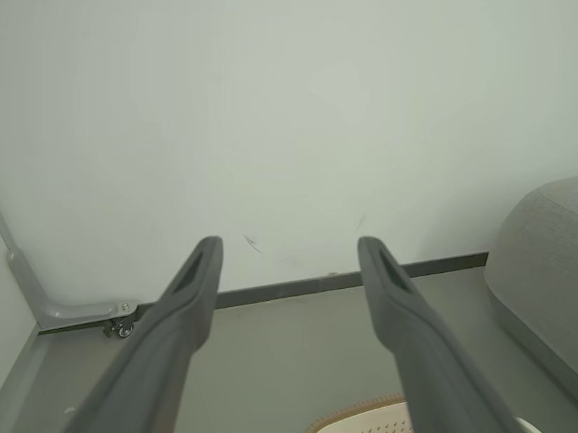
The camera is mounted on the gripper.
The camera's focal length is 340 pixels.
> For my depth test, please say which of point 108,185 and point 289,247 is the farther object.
Point 289,247
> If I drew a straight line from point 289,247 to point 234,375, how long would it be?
0.312 m
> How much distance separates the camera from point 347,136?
0.730 m
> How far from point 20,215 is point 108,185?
0.197 m
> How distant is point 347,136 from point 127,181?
0.473 m
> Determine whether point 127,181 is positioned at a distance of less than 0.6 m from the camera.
No
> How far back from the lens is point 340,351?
0.737 m
